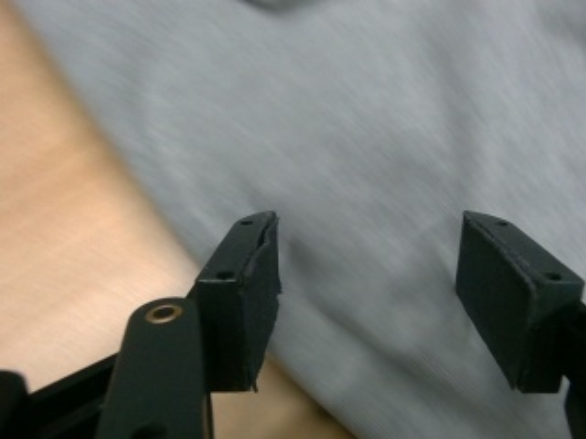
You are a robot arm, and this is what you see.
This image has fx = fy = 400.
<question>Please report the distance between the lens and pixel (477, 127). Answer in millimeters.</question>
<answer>Around 137 mm.</answer>
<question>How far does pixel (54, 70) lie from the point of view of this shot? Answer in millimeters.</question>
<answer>I'd say 160 mm.</answer>
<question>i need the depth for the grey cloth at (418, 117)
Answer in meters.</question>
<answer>The camera is 0.130 m from the grey cloth at (418, 117).</answer>
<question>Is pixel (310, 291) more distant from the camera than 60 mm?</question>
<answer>Yep.</answer>
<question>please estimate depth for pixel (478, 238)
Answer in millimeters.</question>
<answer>About 85 mm from the camera.</answer>
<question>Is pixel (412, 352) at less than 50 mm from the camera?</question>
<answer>Nope.</answer>
